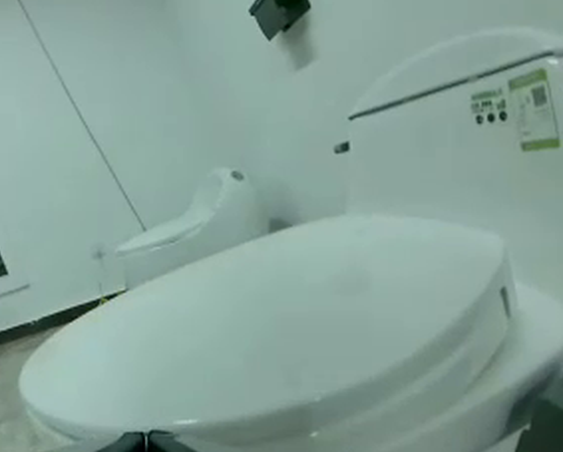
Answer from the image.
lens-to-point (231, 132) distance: 1.69 meters
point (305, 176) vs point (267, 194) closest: point (305, 176)
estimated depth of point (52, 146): 1.47 meters
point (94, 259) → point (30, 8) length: 1.84 meters
